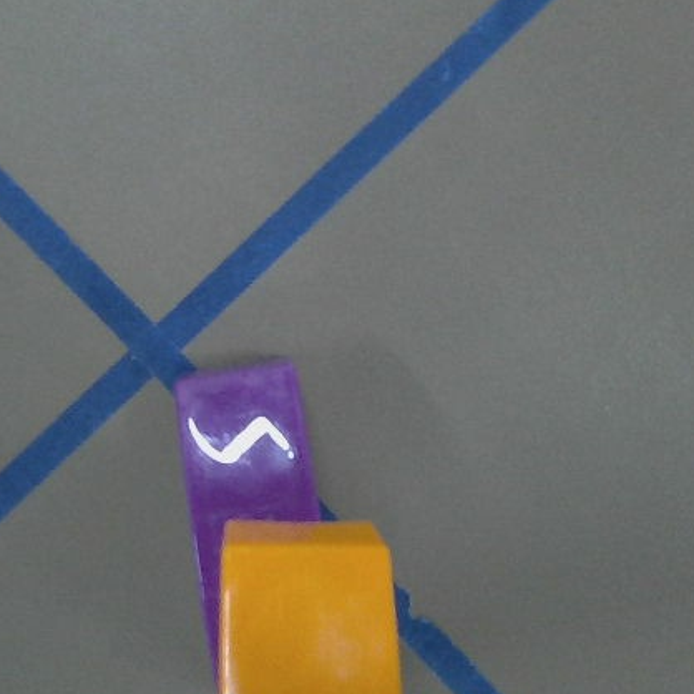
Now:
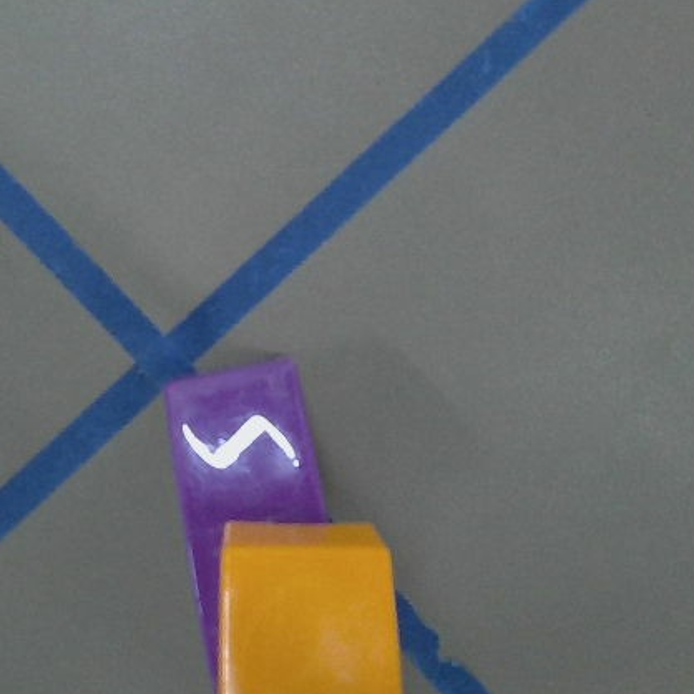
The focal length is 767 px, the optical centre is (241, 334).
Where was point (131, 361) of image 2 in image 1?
[125, 348]
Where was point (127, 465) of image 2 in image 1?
[122, 444]
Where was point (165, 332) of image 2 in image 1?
[155, 322]
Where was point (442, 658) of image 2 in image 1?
[413, 615]
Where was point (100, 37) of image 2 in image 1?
[91, 50]
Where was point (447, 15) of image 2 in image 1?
[410, 28]
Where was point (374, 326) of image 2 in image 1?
[346, 313]
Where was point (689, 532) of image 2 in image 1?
[635, 497]
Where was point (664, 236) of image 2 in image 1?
[610, 228]
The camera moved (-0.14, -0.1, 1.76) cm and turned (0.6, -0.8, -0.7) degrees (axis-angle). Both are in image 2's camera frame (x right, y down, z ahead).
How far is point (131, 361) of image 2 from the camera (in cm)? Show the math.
Same point in image 1: (125, 348)
Lens distortion: small
Without the rotation = (125, 348) rotated by (-0.6, 0.8, 0.7) degrees = (136, 355)
Disparity in y = 355 - 361 = -6 px, too small to triangulate
Depth ≈ 19.4 cm
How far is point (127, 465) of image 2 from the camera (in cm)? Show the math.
Same point in image 1: (122, 444)
Lens distortion: small
Without the rotation = (122, 444) rotated by (-0.6, 0.8, 0.7) degrees = (131, 451)
Disparity in y = 451 - 465 = -14 px
Pixels from centre = 451 - 334 = 117 px
Depth = (focal length × move down - pixels from centre × move ahead) / disparity = (767 × (-0.1) - 117 × 1.76) / (-14) = (-76.7 - 205.92) / (-14) = -282.62 / (-14) = 20.2 cm
